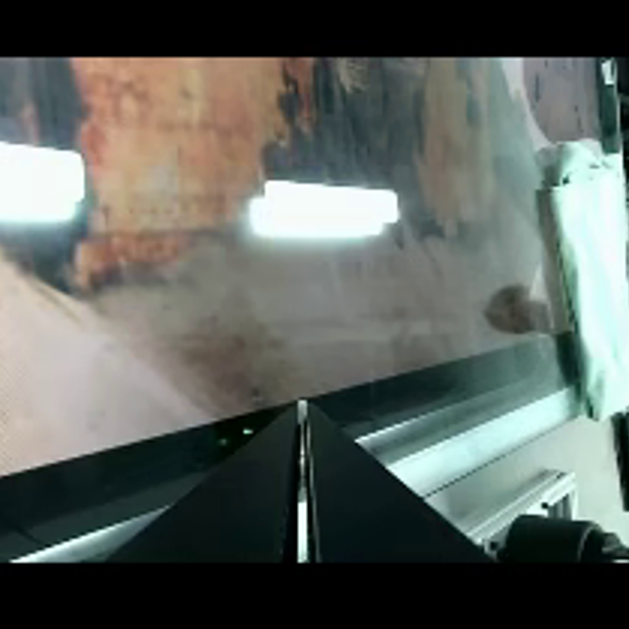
### Checking: how far is the spot at [470, 281] from my camera right now? Report lengths in cm. Leave out the unit.
75

### Measure how much further back the spot at [407, 311] is relative to the spot at [40, 85]. Report lengths in cm. Leave out the unit.
27

### hey which is further back, the spot at [594, 251] or the spot at [76, 151]
spot at [594, 251]

### How far back from the lens is the spot at [576, 480]? Report lengths in cm. Leave out the unit.
93

### How far does the camera sit from the spot at [251, 215]? Report lengths in cm. Leave out the unit.
51

### distance the spot at [251, 215] and the spot at [470, 281]
Report lengths in cm. Leave out the unit.
32

